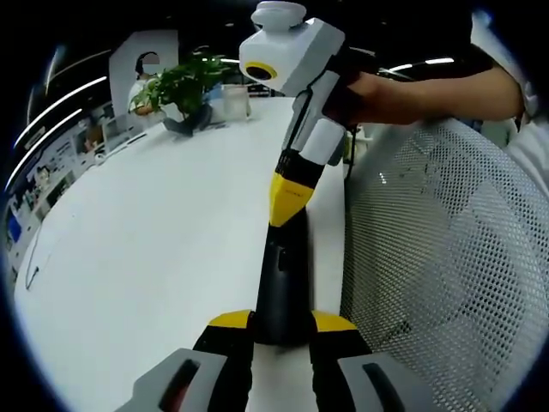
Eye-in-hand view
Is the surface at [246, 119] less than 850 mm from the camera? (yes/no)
yes
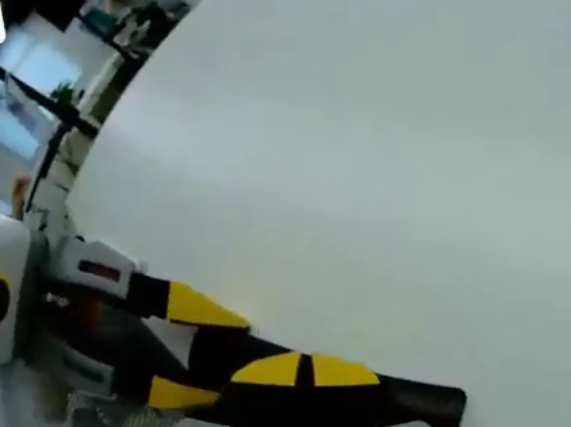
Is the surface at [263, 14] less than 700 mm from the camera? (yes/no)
yes
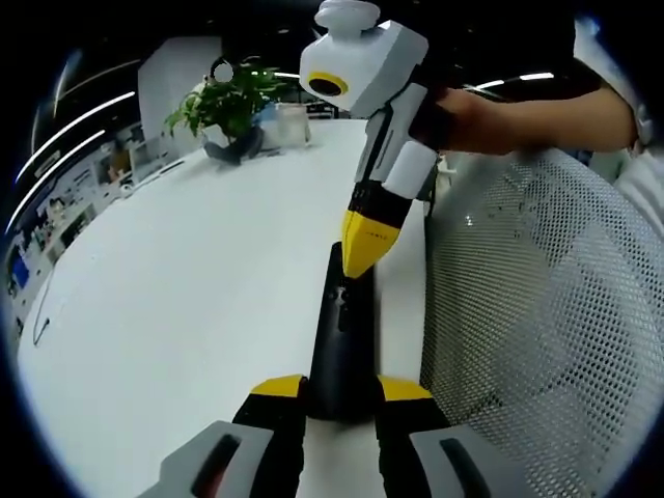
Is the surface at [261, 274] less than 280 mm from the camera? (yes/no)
yes
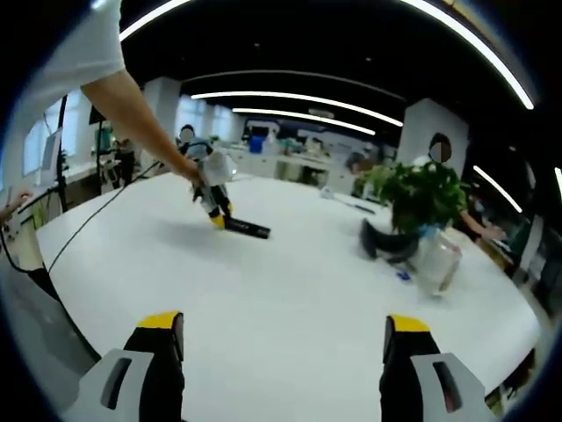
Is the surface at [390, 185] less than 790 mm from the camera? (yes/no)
yes
